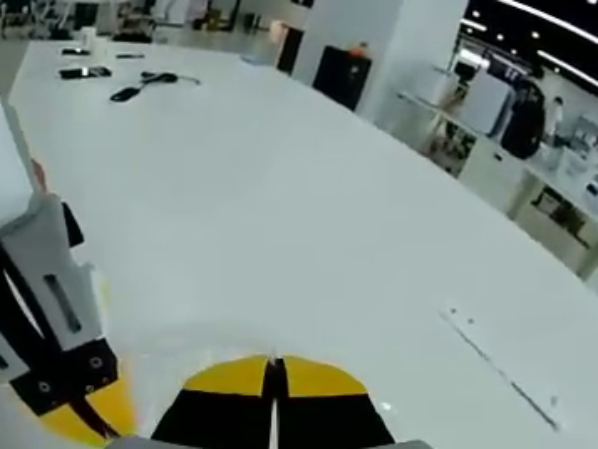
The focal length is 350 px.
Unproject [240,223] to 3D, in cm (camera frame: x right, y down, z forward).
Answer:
(-8.6, -0.1, 52.0)

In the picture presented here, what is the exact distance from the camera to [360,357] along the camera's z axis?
1.280 feet

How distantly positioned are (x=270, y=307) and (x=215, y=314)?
0.07m

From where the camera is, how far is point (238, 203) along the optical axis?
0.56 m

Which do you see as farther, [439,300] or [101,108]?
[101,108]

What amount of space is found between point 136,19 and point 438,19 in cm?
428.7

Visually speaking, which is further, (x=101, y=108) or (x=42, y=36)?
(x=42, y=36)

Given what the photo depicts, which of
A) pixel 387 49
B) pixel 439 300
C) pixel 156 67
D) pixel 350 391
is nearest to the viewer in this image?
pixel 350 391

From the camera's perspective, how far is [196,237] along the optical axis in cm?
46.5

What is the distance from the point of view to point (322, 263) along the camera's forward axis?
510 mm

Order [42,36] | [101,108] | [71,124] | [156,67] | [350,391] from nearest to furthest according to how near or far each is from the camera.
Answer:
[350,391] → [71,124] → [101,108] → [156,67] → [42,36]

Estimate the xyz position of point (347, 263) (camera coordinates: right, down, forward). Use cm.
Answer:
(7.3, 6.0, 52.8)

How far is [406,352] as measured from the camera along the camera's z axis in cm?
41.6

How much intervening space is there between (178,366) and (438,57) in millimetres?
2659

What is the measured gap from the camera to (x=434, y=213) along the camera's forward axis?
2.592ft

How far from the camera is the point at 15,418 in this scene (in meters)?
0.19

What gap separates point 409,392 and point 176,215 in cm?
38.7

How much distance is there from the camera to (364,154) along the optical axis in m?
0.95

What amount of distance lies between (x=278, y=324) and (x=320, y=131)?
71.6cm

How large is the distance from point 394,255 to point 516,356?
277mm

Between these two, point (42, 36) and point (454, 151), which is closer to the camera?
point (454, 151)

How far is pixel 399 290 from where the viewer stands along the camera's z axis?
513 mm

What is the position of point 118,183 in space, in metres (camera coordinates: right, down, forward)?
(-0.277, -0.058, 0.492)
